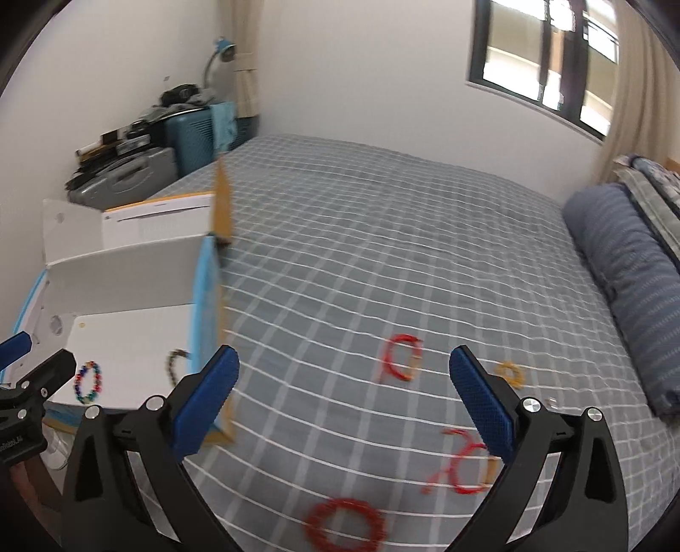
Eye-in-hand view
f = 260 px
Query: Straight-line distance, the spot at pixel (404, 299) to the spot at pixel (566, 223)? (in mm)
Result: My estimate is 876 mm.
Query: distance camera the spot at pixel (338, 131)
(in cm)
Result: Close to 108 cm.
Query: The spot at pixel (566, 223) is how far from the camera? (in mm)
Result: 753 mm or so.
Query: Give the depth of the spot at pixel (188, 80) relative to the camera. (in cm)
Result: Somewhere near 84 cm.
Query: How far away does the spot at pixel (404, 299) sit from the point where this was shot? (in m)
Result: Roughly 0.43 m from the viewpoint.
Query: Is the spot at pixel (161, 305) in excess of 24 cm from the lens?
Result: yes
